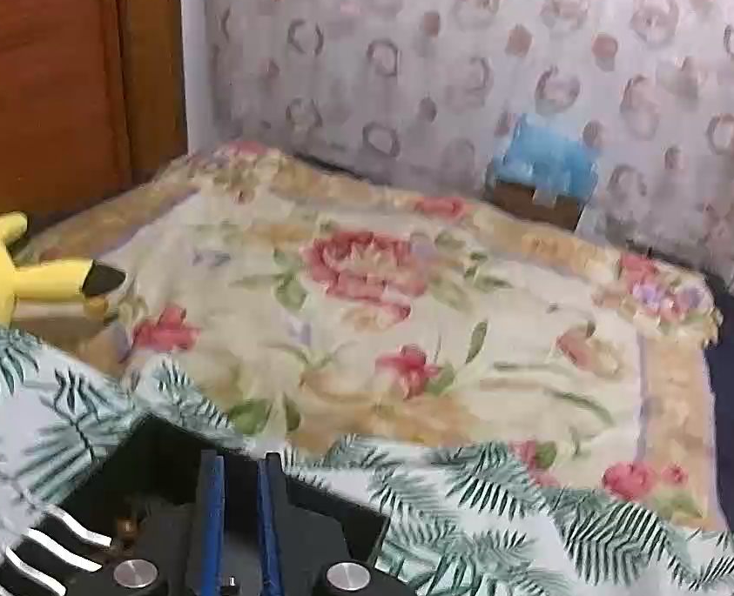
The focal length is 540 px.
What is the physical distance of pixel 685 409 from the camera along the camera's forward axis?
81.1 centimetres

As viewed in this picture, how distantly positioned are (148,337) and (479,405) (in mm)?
509

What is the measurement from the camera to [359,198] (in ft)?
4.30

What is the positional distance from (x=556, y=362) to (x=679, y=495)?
0.31 m

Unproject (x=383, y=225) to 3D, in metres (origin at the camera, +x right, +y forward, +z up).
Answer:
(0.040, 1.213, 0.163)

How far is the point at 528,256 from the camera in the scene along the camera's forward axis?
1.16m

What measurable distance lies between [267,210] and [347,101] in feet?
3.19

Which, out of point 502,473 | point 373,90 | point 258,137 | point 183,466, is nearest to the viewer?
point 183,466

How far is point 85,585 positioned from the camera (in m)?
0.06

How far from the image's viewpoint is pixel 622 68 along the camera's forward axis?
62.51 inches

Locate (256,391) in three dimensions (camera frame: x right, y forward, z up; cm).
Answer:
(-14.8, 70.6, -12.7)

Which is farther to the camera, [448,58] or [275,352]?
[448,58]

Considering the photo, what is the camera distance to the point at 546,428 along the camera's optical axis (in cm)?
73.0

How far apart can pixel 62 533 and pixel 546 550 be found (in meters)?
0.45

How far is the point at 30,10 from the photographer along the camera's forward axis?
0.83 meters

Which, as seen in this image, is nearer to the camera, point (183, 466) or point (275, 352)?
point (183, 466)

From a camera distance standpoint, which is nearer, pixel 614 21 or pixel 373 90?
pixel 614 21

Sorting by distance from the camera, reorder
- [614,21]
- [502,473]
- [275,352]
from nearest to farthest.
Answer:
[502,473] < [275,352] < [614,21]

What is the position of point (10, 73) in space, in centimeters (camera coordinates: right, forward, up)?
(-68.8, 84.6, 48.3)

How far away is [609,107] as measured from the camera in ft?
5.49

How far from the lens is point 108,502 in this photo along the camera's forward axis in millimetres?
218

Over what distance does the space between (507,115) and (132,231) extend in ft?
4.56

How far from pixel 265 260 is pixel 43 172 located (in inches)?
21.65
